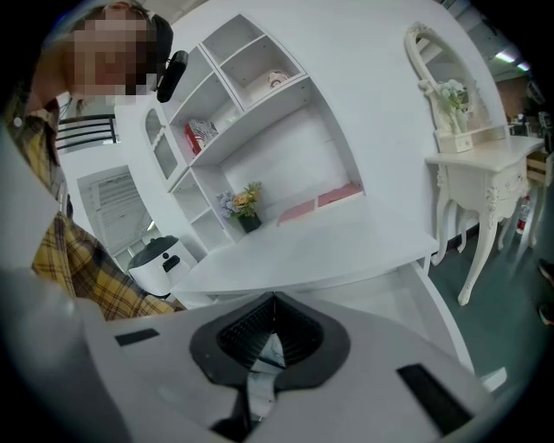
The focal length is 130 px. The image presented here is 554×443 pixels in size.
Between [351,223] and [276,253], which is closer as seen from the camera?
[351,223]

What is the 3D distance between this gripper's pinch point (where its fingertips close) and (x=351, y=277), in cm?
16.8

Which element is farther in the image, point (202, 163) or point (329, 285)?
point (202, 163)

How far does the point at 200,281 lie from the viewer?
47.6cm

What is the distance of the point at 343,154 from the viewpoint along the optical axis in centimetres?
51.6

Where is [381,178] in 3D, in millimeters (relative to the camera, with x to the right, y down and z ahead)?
(474, -216, 484)

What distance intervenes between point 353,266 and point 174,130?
99.4cm

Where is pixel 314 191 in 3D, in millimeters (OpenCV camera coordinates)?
(210, -193, 708)

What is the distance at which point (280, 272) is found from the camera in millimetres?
304

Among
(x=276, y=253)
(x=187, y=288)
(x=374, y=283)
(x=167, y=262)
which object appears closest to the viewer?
(x=374, y=283)

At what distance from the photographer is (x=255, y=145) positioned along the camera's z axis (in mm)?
684

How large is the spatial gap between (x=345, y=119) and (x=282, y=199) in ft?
1.70

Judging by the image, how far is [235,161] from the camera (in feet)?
2.48

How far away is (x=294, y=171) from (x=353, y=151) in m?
0.35

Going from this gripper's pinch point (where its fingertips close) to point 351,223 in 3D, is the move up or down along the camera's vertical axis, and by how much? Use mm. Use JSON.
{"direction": "up", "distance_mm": 59}

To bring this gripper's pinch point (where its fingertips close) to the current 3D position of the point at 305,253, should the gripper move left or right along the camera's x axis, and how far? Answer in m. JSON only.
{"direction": "right", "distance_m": 0.078}

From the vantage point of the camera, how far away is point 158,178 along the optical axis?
100.5 cm

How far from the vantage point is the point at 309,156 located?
63.7 centimetres

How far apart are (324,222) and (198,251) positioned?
1305mm

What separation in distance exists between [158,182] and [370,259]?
169.2cm

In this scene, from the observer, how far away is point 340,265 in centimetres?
23.1

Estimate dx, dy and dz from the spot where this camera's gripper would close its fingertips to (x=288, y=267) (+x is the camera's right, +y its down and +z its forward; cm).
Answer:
(3.4, 4.9, 20.1)

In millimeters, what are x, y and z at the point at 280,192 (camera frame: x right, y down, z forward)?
(21, -199, 764)

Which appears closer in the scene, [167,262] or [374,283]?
[374,283]

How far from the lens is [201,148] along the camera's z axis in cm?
58.8

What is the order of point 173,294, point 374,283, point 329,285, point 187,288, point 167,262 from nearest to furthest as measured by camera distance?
point 329,285, point 374,283, point 187,288, point 173,294, point 167,262

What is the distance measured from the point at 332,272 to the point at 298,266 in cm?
8.9
